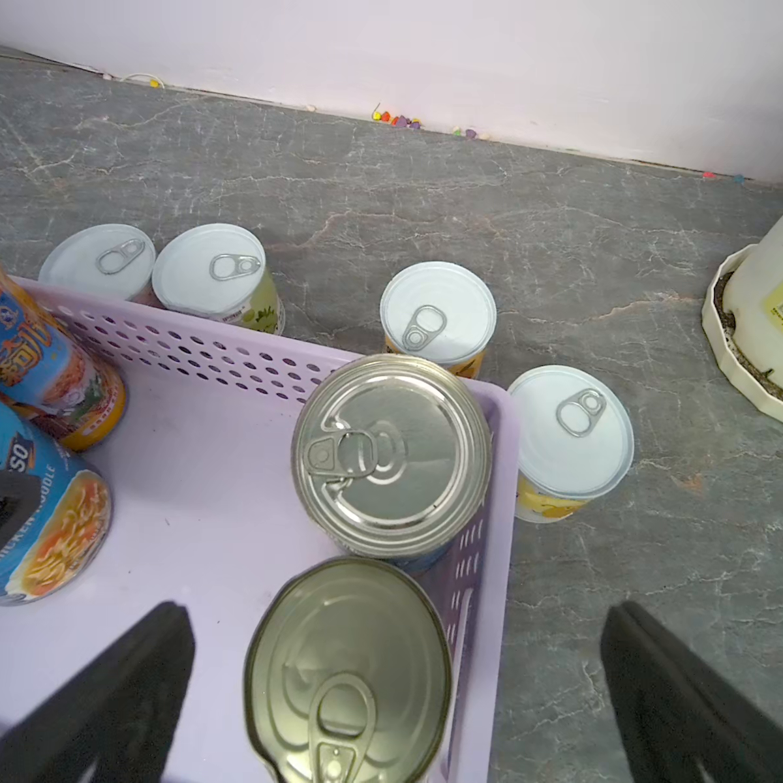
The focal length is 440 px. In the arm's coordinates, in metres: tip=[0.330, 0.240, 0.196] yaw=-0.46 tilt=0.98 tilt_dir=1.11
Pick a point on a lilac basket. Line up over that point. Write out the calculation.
Lilac basket: pixel (203, 345)
Spot straight below the gripper: (393, 637)
Gap right in the image: about -0.118 m
Gap up in the image: about 0.146 m
Image right, in the arm's axes = (cos(yaw), sin(yaw)) = (cos(-0.46), sin(-0.46)) = (0.896, -0.444)
Image up, in the arm's axes = (-sin(yaw), cos(yaw)) = (0.444, 0.896)
Move = gap right * image right + gap up * image up = -0.118 * (0.896, -0.444) + 0.146 * (0.444, 0.896) = (-0.041, 0.183) m
Target = tip + move = (0.330, 0.240) + (-0.041, 0.183) = (0.289, 0.423) m
Distance to move = sqrt((-0.041)^2 + 0.183^2) = 0.188 m
Lined up before moving (within 0.02 m)? 0.188 >= 0.02, so no
